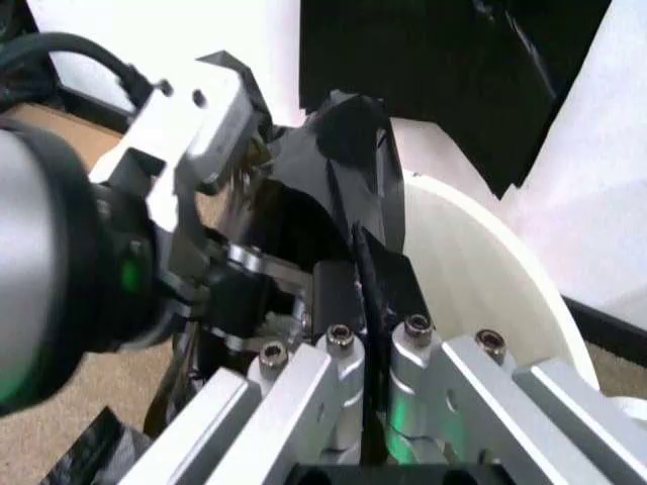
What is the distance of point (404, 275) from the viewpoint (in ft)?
0.36

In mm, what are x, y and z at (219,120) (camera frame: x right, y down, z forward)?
(-46, -43, 152)

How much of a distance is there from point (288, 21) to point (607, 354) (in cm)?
64.2

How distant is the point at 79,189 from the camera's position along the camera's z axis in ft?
0.34

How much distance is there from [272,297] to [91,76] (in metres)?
0.73

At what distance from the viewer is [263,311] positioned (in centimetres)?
17.1

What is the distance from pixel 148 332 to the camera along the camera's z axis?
14.2 centimetres

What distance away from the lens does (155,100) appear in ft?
0.53

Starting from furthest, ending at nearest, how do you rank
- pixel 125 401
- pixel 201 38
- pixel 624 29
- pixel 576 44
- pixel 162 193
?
pixel 201 38
pixel 125 401
pixel 624 29
pixel 576 44
pixel 162 193

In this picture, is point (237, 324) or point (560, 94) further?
point (560, 94)

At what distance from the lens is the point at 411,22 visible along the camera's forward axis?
356mm

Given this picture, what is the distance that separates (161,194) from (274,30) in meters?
0.40

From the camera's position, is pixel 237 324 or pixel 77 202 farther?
pixel 237 324

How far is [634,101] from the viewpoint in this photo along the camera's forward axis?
0.36 meters

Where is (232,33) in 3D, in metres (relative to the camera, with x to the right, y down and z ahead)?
(-0.133, -0.243, 0.502)

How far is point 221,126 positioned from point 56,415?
449mm

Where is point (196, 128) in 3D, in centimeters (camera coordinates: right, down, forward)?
(-5.6, -4.0, 15.0)

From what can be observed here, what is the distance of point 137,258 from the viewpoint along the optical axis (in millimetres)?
125

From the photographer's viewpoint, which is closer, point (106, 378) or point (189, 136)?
point (189, 136)

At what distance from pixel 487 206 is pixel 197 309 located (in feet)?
1.53

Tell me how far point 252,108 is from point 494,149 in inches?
12.36

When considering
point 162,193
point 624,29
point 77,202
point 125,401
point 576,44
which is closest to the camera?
point 77,202

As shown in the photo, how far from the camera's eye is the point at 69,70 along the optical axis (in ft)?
2.28
